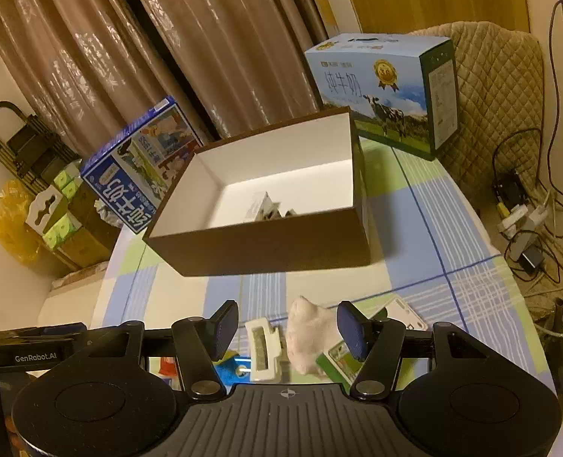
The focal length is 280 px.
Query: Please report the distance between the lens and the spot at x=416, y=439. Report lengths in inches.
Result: about 1.5 inches
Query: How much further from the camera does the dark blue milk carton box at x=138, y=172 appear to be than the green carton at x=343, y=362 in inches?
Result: about 14.1 inches
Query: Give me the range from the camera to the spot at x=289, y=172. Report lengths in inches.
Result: about 22.9 inches
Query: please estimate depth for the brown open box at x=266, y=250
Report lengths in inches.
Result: about 15.1 inches
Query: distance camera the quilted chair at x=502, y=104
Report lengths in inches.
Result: about 19.6 inches
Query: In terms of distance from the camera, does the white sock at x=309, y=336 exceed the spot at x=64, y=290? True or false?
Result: false
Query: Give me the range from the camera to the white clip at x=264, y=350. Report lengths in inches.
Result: about 12.8 inches
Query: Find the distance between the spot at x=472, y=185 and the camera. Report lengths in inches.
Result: about 26.1 inches
